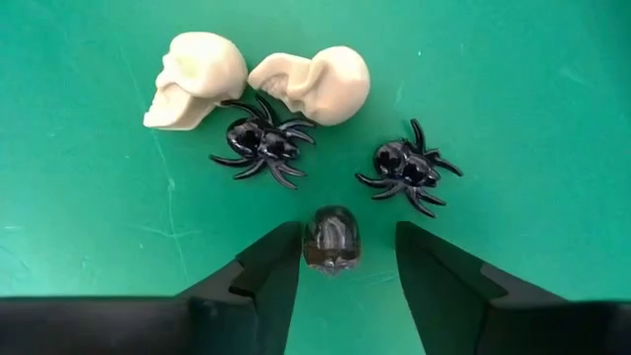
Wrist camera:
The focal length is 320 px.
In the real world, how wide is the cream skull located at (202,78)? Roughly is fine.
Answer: 0.02 meters
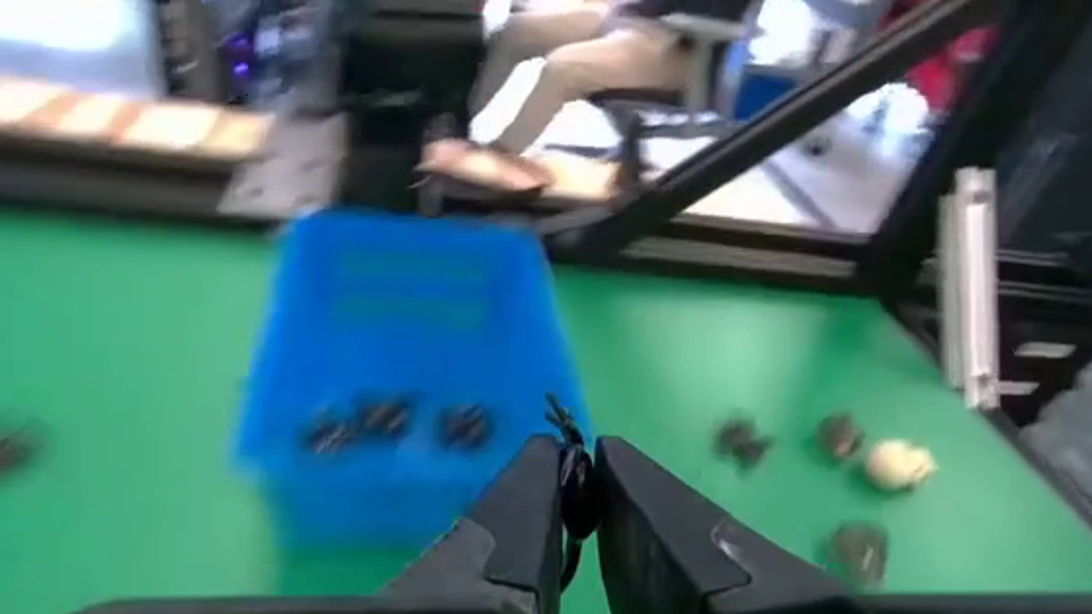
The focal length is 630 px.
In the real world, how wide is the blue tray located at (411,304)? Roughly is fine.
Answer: 0.12 meters
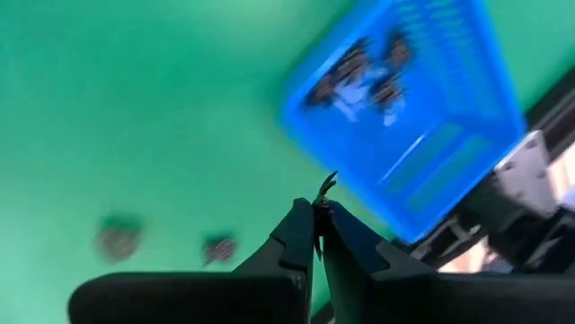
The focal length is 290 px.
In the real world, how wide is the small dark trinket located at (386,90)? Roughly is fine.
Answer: 0.02 meters
